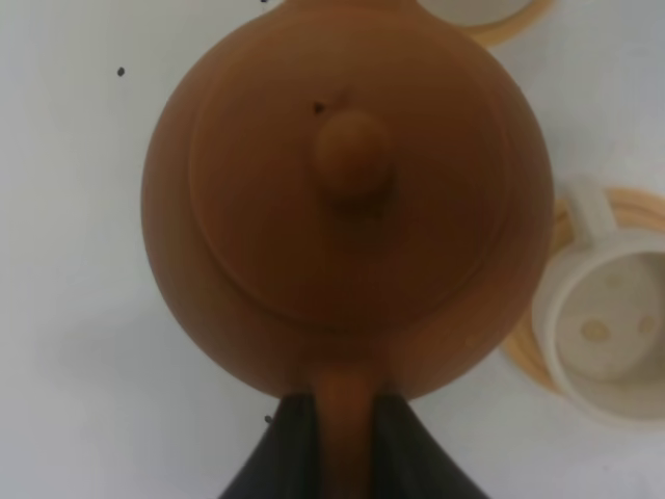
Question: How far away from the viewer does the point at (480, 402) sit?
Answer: 8.8 inches

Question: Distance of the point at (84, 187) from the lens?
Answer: 9.4 inches

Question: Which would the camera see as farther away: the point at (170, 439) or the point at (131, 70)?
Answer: the point at (170, 439)

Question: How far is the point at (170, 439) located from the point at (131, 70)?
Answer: 5.7 inches

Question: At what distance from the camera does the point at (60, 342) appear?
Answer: 10.2 inches

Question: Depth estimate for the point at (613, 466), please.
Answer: 8.6 inches

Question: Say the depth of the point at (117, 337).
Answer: 10.0 inches

